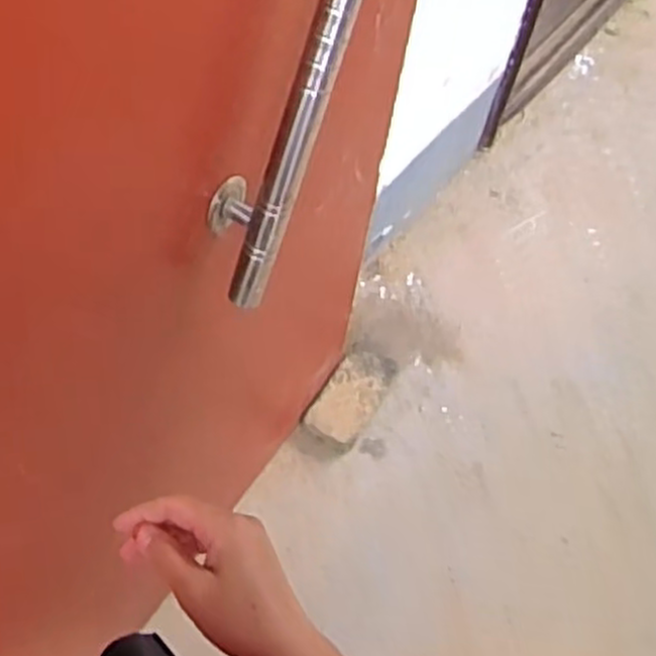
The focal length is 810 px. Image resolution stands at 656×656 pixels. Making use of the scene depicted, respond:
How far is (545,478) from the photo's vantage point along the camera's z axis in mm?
1767

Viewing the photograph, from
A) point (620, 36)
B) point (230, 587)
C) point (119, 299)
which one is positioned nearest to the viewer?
point (230, 587)

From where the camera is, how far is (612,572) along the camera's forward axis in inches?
64.94

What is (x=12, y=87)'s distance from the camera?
53.2 cm

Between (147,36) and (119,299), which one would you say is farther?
(119,299)

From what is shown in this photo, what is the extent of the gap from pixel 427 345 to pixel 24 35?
148.8 centimetres

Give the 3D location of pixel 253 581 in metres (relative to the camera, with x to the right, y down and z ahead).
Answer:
(-0.043, 0.148, 0.466)

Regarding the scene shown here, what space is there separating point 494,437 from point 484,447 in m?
0.04

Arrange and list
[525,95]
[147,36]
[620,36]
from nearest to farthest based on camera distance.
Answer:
[147,36] → [525,95] → [620,36]

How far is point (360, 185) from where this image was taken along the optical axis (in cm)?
121.3

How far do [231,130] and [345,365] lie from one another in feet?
3.33

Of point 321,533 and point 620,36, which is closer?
point 321,533

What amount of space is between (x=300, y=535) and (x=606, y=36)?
1.94 meters

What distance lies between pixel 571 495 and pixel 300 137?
1.25 metres

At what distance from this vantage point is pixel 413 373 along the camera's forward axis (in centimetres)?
183.8

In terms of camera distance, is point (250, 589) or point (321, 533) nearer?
point (250, 589)

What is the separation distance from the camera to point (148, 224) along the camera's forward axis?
773 millimetres

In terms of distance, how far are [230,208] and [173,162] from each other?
9.5 centimetres

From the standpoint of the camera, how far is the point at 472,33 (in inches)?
71.46

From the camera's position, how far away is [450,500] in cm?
169.6

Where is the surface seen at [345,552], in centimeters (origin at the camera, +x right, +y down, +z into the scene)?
(3.5, 45.2, 161.3)

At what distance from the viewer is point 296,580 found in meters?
1.58

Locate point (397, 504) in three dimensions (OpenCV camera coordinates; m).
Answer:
(0.143, 0.365, 1.667)
